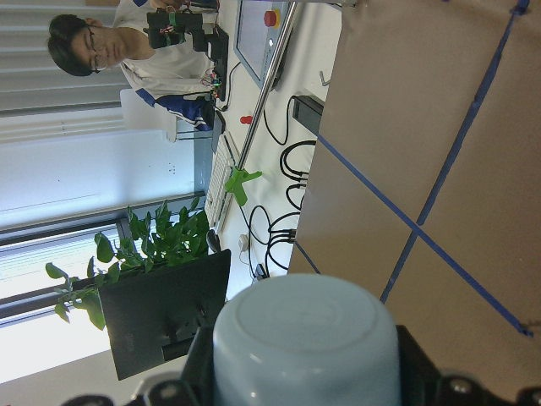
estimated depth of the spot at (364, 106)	53.3 cm
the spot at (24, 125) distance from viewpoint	318.1 cm
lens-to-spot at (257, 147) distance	105.4 cm
